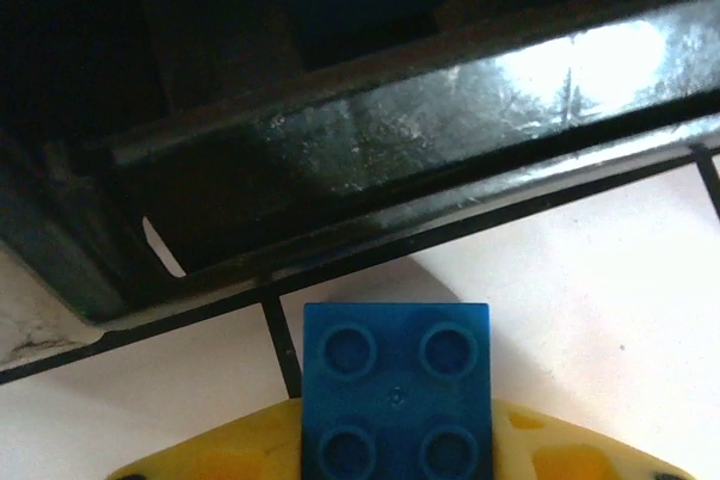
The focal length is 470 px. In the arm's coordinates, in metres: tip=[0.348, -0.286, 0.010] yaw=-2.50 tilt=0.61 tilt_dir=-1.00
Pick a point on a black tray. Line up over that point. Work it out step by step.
Black tray: at (418, 120)
Where the gripper would land: (386, 425)
Offset right in the picture ~ 0.001 m
Offset up in the picture ~ 0.047 m
Picture right, in the arm's axes = (cos(yaw), sin(yaw)) = (cos(-2.50), sin(-2.50)) = (-0.801, -0.598)
Picture up, in the arm's axes = (-sin(yaw), cos(yaw)) = (0.598, -0.801)
Move = offset right * picture right + offset up * picture up = 0.001 * (-0.801, -0.598) + 0.047 * (0.598, -0.801) = (0.027, -0.038) m
Goal = tip + move = (0.348, -0.286) + (0.027, -0.038) = (0.375, -0.324) m
Length of the move = sqrt(0.027**2 + (-0.038)**2) = 0.047 m
Lined up before the move (within 0.02 m)? 0.047 >= 0.02, so no
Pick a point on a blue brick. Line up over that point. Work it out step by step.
Blue brick: at (397, 418)
Where the gripper would land: (386, 425)
Offset right in the picture ~ 0.000 m
Offset up in the picture ~ 0.005 m
Picture right, in the arm's axes = (cos(yaw), sin(yaw)) = (cos(-2.50), sin(-2.50)) = (-0.801, -0.598)
Picture up, in the arm's axes = (-sin(yaw), cos(yaw)) = (0.598, -0.801)
Move = offset right * picture right + offset up * picture up = 0.000 * (-0.801, -0.598) + 0.005 * (0.598, -0.801) = (0.003, -0.004) m
Goal = tip + move = (0.348, -0.286) + (0.003, -0.004) = (0.351, -0.290) m
Length of the move = sqrt(0.003**2 + (-0.004)**2) = 0.005 m
Lined up before the move (within 0.02 m)? 0.005 < 0.02, so yes
